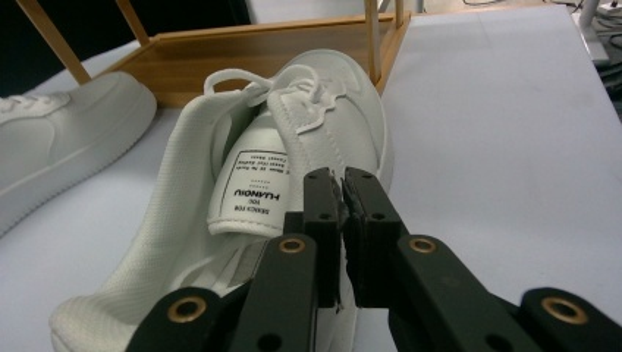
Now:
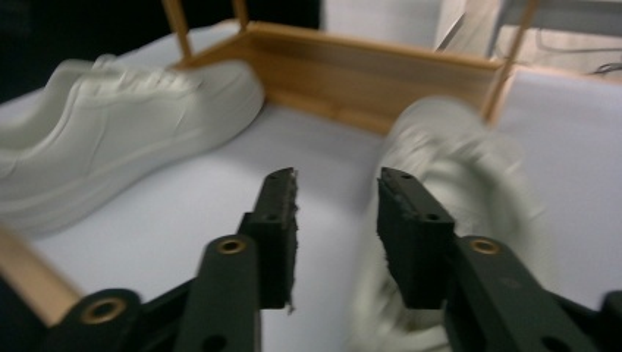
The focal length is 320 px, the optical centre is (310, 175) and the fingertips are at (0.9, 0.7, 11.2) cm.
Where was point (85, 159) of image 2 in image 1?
out of view
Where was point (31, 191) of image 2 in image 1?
out of view
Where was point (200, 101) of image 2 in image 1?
[72, 117]
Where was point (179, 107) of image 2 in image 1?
[47, 128]
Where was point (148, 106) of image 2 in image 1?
[6, 131]
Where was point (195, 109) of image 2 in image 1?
[69, 126]
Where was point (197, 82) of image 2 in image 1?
[65, 98]
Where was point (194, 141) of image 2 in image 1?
[79, 161]
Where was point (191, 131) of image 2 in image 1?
[73, 152]
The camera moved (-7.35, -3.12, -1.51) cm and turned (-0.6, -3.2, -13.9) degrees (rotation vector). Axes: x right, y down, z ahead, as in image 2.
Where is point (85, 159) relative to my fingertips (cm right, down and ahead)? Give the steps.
In image 1: out of view, so can't triangulate
Depth ≈ 26.6 cm
Right of the camera ≈ -18.9 cm
Down from the camera ≈ -1.4 cm
From the fingertips = (right, down, depth) − fingertips = (-18.9, -1.4, 26.6) − (0.9, 0.7, 11.2) = (-19.8, -2.1, 15.4) cm
Between the fingers? no
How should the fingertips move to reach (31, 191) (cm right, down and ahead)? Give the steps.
In image 1: out of view, so can't triangulate
Depth ≈ 25.0 cm
Right of the camera ≈ -22.0 cm
Down from the camera ≈ 1.3 cm
From the fingertips = (right, down, depth) − fingertips = (-22.0, 1.3, 25.0) − (0.9, 0.7, 11.2) = (-22.9, 0.6, 13.8) cm
Between the fingers? no
